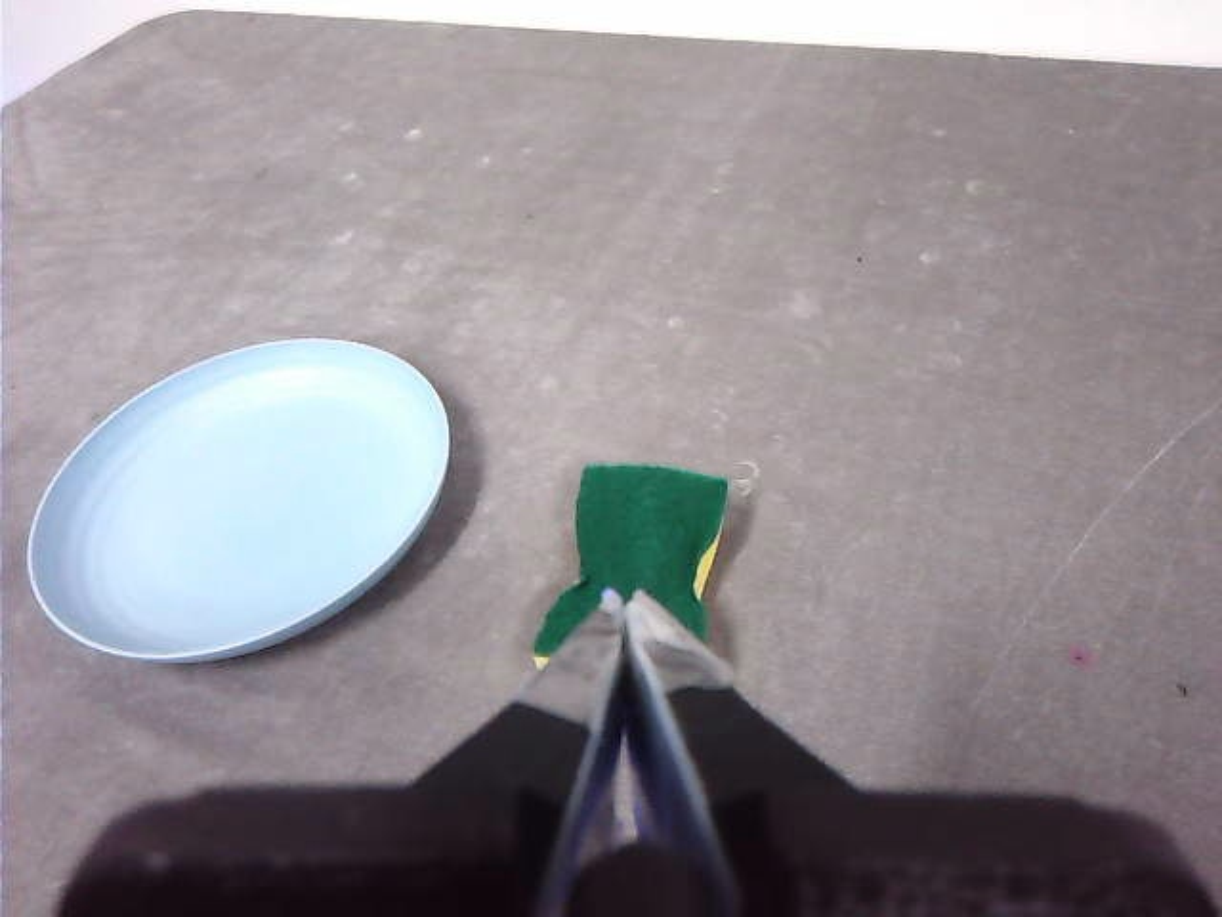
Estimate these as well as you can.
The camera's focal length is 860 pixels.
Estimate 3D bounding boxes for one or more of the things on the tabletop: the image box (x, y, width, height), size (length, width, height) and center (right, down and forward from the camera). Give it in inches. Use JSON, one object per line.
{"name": "light blue plate", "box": [29, 340, 420, 321], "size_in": [7.5, 7.4, 0.8], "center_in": [-7.2, 0.6, 17.3]}

